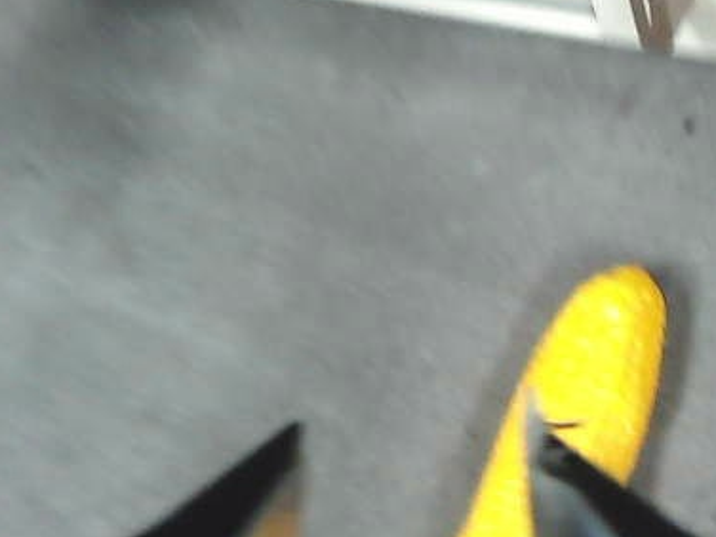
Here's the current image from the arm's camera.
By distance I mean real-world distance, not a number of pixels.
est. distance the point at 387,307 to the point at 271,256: 5.7 cm
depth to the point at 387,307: 31.8 cm
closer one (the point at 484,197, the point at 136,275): the point at 484,197
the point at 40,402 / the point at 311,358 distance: 12.7 cm
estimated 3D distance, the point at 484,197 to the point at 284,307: 8.9 cm
